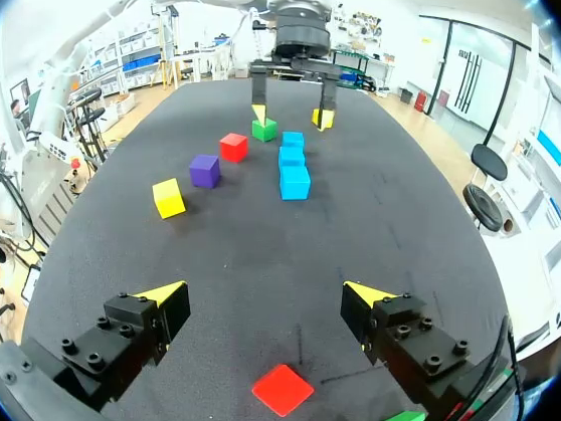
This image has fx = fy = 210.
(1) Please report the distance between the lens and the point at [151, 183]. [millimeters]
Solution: ~261 millimeters.
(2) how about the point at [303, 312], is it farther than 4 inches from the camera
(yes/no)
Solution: Yes.
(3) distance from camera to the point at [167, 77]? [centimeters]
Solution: ~313 centimeters.
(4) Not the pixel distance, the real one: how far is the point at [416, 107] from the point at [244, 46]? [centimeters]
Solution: ~376 centimeters.
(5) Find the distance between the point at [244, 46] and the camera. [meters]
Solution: ~3.05 meters.
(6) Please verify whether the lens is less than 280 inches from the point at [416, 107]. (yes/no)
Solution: Yes.
